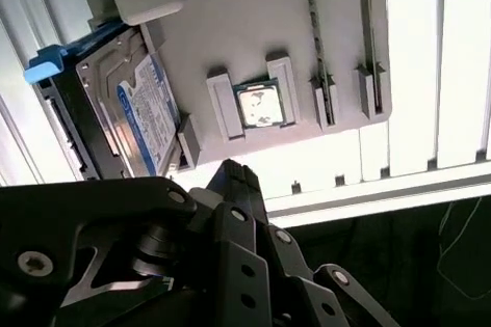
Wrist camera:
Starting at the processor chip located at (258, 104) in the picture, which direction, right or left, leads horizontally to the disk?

Left

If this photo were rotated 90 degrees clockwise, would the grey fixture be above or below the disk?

Below

